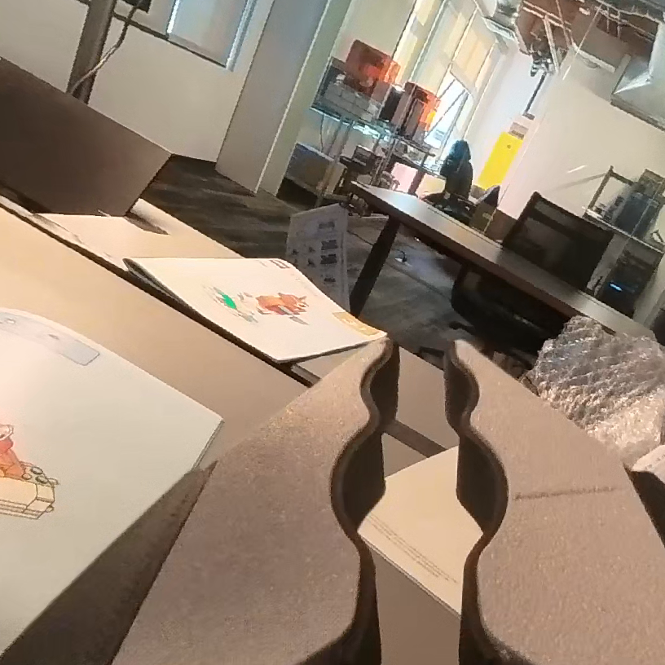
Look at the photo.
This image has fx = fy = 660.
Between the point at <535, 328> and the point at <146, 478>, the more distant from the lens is the point at <535, 328>.
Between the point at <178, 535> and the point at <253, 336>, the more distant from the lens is the point at <253, 336>.
